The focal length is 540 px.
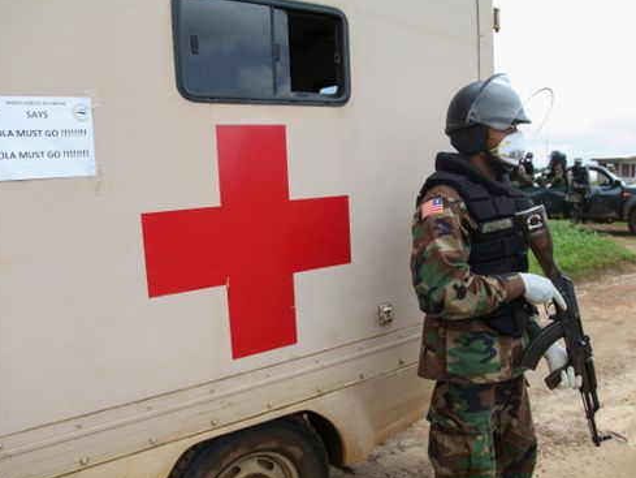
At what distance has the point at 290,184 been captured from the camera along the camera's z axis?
198 centimetres

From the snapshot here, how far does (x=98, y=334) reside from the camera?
1603mm

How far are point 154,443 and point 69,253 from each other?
0.67 metres

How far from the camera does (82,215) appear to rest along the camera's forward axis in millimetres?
1561

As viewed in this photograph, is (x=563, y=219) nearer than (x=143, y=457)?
No

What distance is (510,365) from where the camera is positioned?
2.09 metres

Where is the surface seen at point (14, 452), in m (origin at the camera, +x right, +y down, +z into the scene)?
(-0.85, 0.60, 1.51)

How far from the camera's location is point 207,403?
1.82 m

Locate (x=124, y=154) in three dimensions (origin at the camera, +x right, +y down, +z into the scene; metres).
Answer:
(-0.58, -0.25, 1.61)

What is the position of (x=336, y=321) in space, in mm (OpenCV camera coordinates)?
(72, 326, 2138)

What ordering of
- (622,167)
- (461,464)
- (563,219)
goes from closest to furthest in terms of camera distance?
(461,464) → (563,219) → (622,167)

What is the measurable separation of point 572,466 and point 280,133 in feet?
7.93

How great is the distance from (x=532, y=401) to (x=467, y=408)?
76.5 inches

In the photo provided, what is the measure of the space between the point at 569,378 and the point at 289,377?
3.77 ft

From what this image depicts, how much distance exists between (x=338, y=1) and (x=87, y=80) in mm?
1014

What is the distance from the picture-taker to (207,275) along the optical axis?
1787 mm

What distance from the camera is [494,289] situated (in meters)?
1.93

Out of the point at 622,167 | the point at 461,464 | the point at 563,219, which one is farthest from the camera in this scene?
the point at 622,167

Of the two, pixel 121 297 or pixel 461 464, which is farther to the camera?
pixel 461 464

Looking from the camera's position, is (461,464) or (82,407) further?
(461,464)

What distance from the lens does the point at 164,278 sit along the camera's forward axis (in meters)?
1.70

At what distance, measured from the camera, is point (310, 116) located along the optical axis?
6.60 ft

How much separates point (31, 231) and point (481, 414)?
5.46ft
